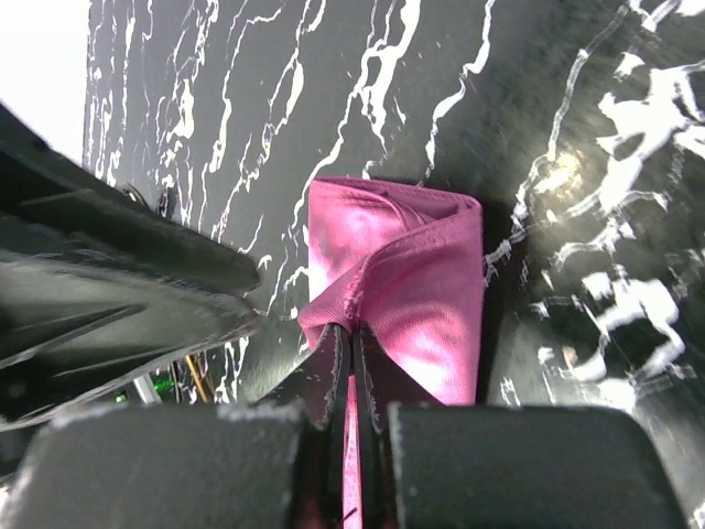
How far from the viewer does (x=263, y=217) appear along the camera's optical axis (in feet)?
0.855

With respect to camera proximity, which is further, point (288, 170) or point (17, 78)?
point (17, 78)

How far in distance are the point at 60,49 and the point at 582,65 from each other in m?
0.565

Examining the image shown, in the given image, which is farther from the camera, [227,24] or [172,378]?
[172,378]

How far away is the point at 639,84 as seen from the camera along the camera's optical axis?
0.389 feet

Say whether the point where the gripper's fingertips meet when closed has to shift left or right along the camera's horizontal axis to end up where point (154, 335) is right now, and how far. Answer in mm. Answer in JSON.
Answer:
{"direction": "left", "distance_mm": 63}

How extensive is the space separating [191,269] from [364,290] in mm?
66

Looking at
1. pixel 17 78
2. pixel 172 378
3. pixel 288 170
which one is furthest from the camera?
pixel 17 78

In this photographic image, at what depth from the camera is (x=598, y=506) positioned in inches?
1.16

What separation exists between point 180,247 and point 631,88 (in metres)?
0.148

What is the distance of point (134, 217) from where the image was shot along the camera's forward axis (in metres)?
0.142

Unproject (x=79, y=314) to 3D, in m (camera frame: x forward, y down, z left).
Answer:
(0.127, 0.014, 0.082)

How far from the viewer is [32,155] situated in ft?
0.424

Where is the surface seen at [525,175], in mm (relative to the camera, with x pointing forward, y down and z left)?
(145, -31, -57)

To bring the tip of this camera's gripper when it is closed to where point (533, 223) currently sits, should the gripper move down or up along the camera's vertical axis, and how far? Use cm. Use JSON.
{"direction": "up", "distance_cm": 3.5}

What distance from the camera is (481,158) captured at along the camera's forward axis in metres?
0.155

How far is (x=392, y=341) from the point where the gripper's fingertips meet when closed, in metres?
0.017

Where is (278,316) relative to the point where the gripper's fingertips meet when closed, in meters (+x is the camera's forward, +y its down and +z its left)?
(0.116, 0.010, 0.047)

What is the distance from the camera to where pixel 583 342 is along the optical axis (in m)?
0.140

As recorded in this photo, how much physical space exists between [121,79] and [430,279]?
386 millimetres

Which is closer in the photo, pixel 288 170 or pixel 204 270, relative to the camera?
pixel 204 270

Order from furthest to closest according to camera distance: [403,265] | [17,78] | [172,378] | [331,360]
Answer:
[17,78] > [172,378] > [403,265] > [331,360]

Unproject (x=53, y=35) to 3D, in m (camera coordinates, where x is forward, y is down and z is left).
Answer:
(0.467, -0.255, 0.332)

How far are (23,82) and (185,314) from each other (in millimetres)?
526

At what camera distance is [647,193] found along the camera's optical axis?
0.397 ft

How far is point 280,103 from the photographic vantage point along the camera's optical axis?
233 millimetres
